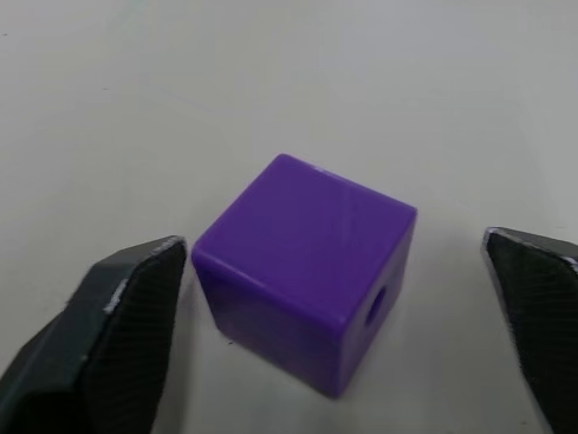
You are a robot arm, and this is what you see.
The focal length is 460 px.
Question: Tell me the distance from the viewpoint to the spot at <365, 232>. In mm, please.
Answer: 84 mm

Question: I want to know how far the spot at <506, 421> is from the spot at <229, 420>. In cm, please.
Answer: 5.1 cm

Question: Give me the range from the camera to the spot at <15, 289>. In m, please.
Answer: 0.108 m

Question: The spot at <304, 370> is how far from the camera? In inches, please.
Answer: 3.4 in

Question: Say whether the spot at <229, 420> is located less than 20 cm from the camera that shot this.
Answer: yes

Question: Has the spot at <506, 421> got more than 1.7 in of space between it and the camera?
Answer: yes

